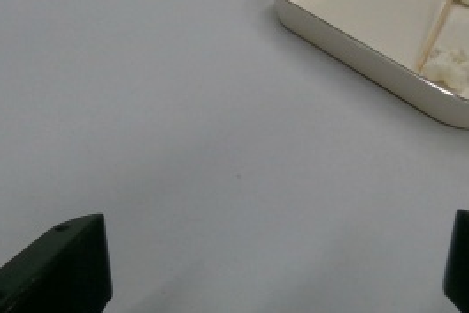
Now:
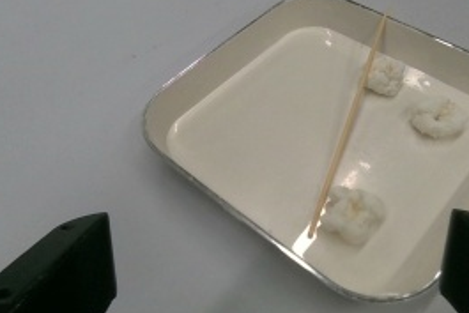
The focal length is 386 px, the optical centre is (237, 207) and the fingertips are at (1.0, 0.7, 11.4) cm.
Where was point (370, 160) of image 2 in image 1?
[461, 43]
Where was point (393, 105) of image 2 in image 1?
out of view
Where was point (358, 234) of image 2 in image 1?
[461, 75]
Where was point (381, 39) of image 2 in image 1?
out of view
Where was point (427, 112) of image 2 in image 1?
out of view
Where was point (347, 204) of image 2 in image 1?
[449, 56]
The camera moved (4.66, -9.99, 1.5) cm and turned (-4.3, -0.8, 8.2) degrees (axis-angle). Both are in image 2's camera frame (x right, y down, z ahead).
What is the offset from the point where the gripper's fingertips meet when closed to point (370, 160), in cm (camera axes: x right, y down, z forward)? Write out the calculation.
In image 1: (461, 43)
Lens distortion: small
Corrected for the turn = (461, 43) rotated by (4.3, 0.8, -8.2) degrees = (448, -26)
Shift in y = -26 − 160 = -186 px
Pixels from centre = -26 − 207 = -233 px
Depth = (focal length × move down − pixels from centre × move ahead) ÷ shift = (386 × (-9.99) − (-233) × 1.5) ÷ (-186) = (-3856.14 − (-349.5)) ÷ (-186) = -3506.64 ÷ (-186) = 18.9 cm
Right of the camera = (x − centre x) × depth ÷ focal length = (370 − 237) × 18.9 ÷ 386 = 6.5 cm
Down from the camera = (y − centre y) × depth ÷ focal length = (160 − 207) × 18.9 ÷ 386 = -2.3 cm
From the fingertips = (right, down, depth) − fingertips = (6.5, -2.3, 18.9) − (1.0, 0.7, 11.4) = (5.5, -3.0, 7.5) cm
Between the fingers? no
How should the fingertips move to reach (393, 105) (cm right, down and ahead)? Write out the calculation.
In image 1: out of view, so can't triangulate
Depth ≈ 20.3 cm
Right of the camera = (x − centre x) × depth ÷ focal length = (393 − 237) × 20.3 ÷ 386 = 8.2 cm
Down from the camera = (y − centre y) × depth ÷ focal length = (105 − 207) × 20.3 ÷ 386 = -5.4 cm
From the fingertips = (right, down, depth) − fingertips = (8.2, -5.4, 20.3) − (1.0, 0.7, 11.4) = (7.2, -6.1, 8.9) cm
Between the fingers? no
